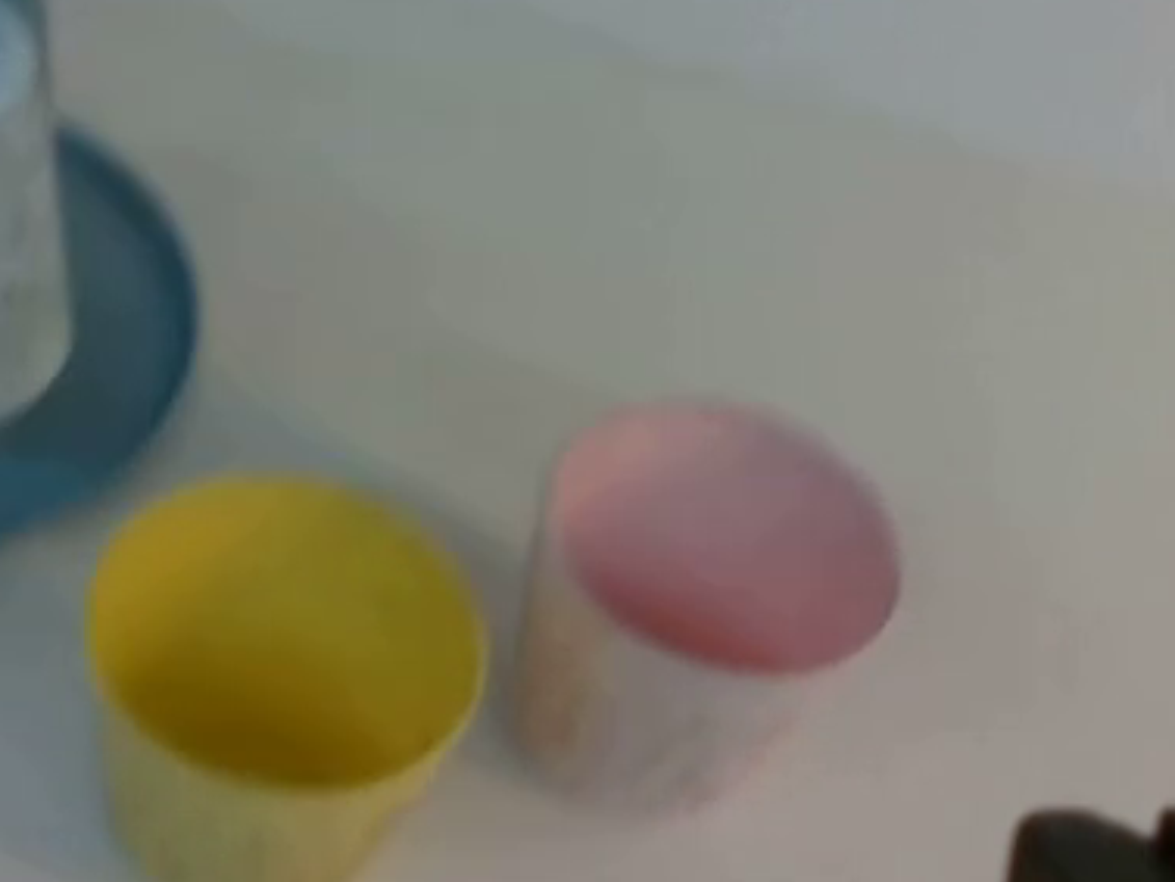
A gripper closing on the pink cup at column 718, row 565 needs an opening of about 80 millimeters.
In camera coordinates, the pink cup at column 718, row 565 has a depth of 492 millimeters.
